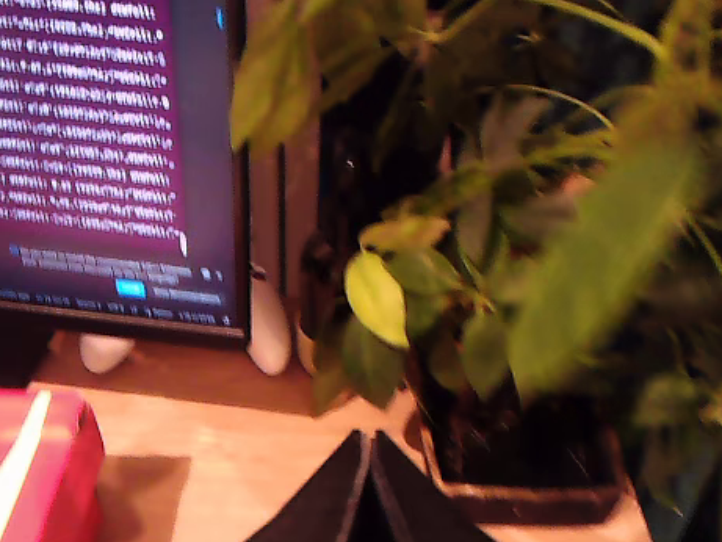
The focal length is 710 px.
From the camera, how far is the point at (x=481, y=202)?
35.1 centimetres

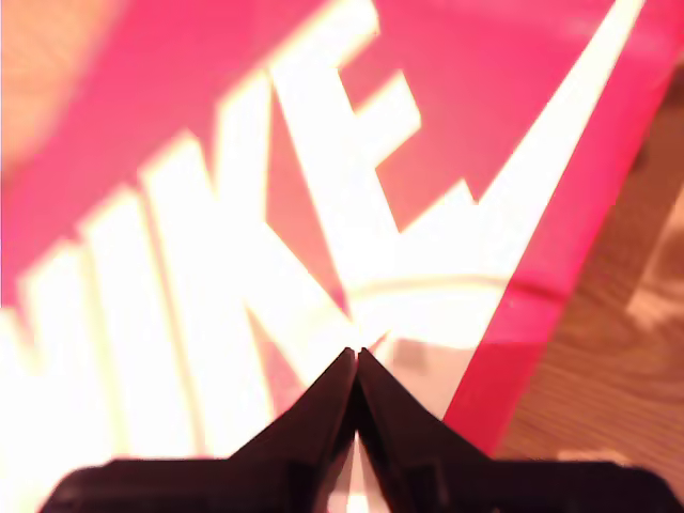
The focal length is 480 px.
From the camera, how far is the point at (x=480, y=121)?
17.1 centimetres

